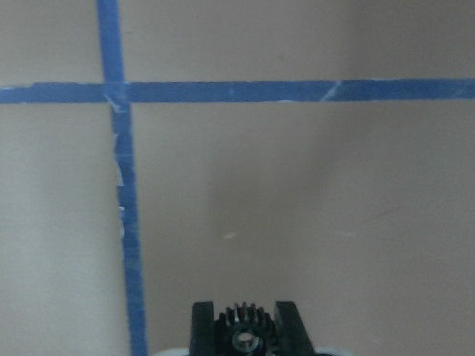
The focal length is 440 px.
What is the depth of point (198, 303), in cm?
15.3
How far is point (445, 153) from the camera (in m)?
0.218
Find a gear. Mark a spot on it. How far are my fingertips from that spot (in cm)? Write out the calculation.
Where the fingertips would meet: at (243, 329), depth ≈ 16.0 cm
Gear: at (245, 333), depth ≈ 13.7 cm
Ahead = object depth − fingertip depth = 13.7 − 16.0 = -2.3 cm
Right of the fingertips ≈ -0.1 cm
Down from the fingertips ≈ -0.7 cm
Total distance = √(ahead² + right² + down²) = √((-2.3)² + (-0.1)² + (-0.7)²) = 2.4 cm
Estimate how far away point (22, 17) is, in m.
0.207
